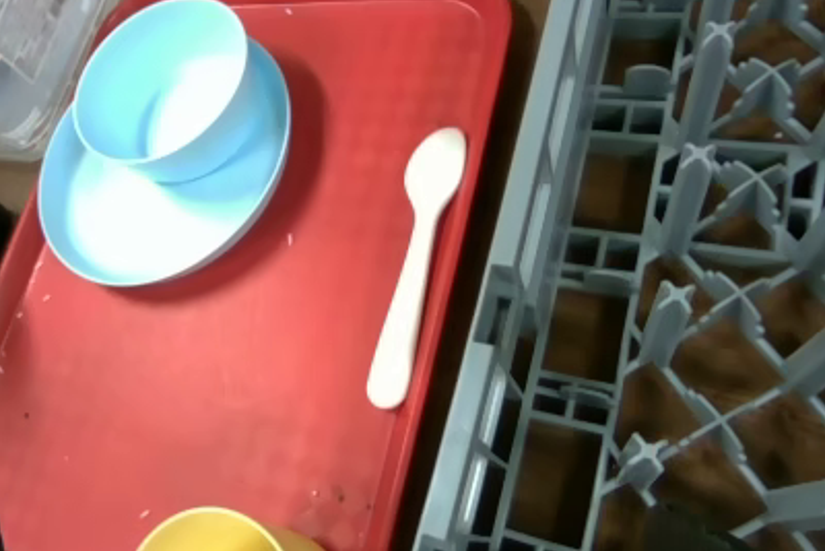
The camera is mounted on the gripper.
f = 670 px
(1) If each half of the frame held a separate inventory, which half's inventory, right or left, would be missing the red tray near (157,401)?
Solution: right
(2) Which direction, left or right, would a camera pan that heads toward the red tray near (157,401)?
Solution: left
